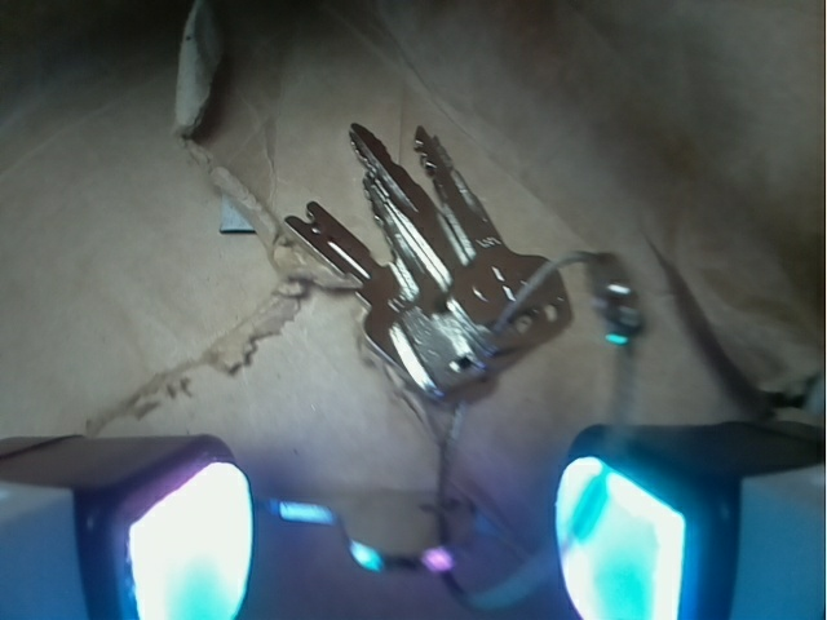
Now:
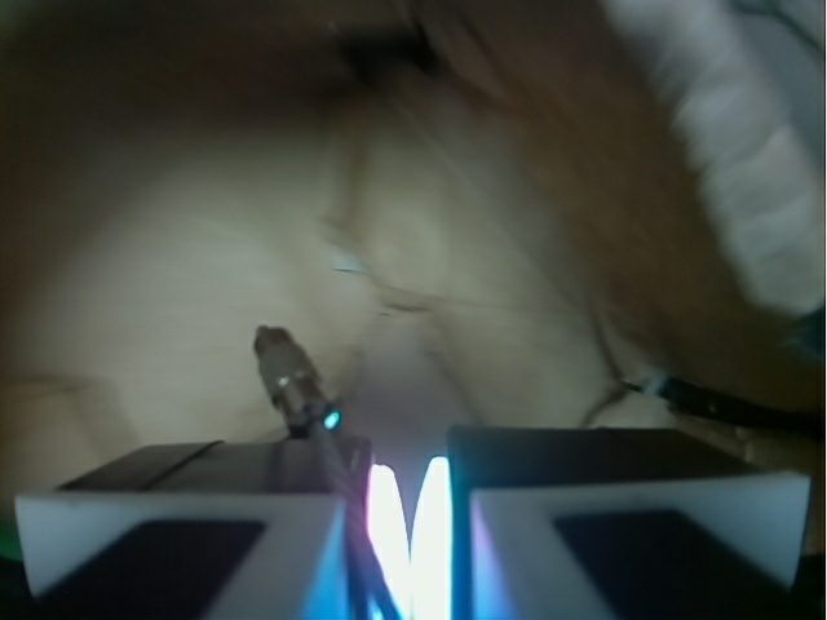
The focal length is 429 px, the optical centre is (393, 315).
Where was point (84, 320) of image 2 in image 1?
out of view
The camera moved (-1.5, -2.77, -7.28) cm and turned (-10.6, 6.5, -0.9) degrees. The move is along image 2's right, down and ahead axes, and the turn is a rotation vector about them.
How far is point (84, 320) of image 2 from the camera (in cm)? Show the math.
Same point in image 1: out of view, so can't triangulate
Estimated depth ≈ 13.5 cm
